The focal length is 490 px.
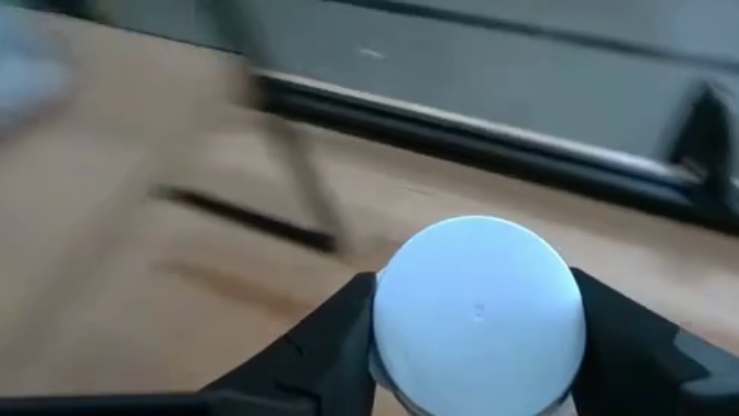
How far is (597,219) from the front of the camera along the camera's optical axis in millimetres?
294

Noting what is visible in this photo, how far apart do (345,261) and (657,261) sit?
0.186m

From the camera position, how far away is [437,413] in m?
0.082

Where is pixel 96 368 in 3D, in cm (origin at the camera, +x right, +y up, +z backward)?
(-15.4, -9.1, -29.8)

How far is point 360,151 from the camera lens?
364 millimetres

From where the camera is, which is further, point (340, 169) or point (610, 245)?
point (340, 169)

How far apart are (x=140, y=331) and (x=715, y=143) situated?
367mm

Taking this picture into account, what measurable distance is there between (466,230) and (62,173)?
146mm

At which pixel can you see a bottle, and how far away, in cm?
(480, 331), 8.5 cm

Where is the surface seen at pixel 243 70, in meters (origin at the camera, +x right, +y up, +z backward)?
(-0.047, 0.052, -0.193)

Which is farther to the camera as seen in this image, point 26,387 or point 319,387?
point 26,387

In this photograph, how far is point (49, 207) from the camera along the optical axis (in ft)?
0.549

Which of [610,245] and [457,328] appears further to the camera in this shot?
[610,245]

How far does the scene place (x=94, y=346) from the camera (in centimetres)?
30.7

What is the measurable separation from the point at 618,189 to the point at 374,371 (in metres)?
0.255

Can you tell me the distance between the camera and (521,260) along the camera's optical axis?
9.1 cm

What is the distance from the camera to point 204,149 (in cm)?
39.5

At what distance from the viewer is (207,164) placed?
38.4 centimetres
